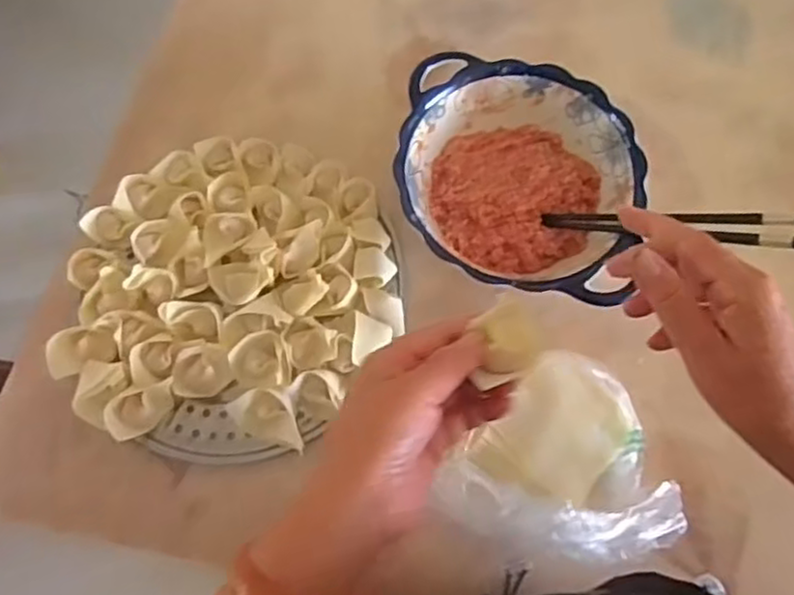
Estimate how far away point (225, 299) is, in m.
0.553
